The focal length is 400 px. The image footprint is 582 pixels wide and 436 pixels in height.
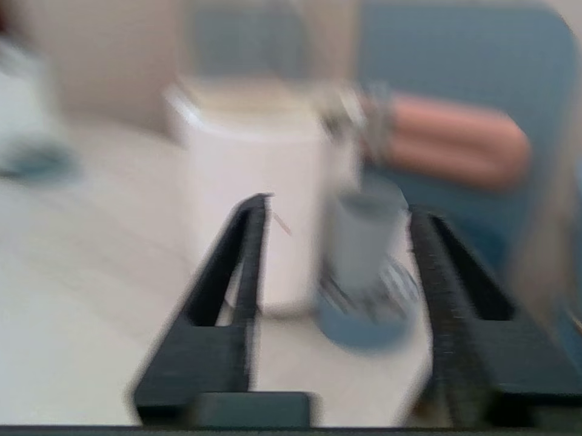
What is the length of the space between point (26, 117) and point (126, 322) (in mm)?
630

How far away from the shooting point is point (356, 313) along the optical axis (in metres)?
0.456

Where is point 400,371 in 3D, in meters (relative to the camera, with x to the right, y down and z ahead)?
(0.125, 0.174, 0.442)

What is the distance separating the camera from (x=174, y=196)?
0.849 m

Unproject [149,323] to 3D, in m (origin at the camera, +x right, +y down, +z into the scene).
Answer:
(-0.185, 0.138, 0.521)

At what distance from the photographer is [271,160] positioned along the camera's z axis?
0.405m

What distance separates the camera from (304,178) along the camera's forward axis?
0.416 metres

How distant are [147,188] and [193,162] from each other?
0.467 meters

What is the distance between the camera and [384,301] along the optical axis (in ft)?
1.544

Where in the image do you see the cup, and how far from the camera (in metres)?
(361, 242), 0.429 metres

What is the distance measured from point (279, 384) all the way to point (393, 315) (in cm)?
14.9

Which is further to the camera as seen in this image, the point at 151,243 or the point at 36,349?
the point at 151,243

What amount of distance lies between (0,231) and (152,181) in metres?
0.300

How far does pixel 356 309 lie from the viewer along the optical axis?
0.462m

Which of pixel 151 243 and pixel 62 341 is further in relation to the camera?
pixel 151 243

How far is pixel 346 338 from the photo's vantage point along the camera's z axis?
467 mm

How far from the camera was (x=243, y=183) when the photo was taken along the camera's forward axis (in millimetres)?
423
